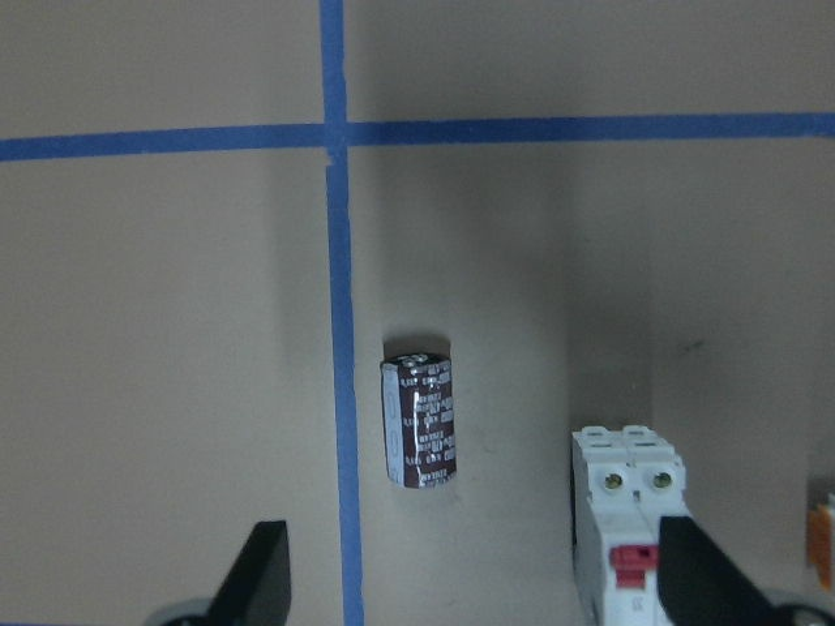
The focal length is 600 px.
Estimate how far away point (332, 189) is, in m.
0.26
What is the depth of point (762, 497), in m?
0.26
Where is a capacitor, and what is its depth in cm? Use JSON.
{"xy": [419, 424], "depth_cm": 24.3}
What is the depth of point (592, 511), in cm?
22.5
